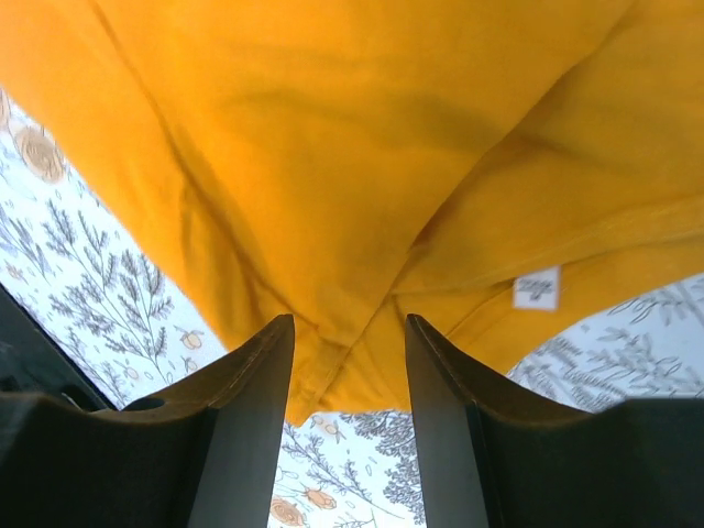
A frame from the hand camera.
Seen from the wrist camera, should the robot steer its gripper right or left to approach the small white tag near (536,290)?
Right

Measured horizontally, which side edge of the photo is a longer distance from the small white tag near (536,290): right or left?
Left

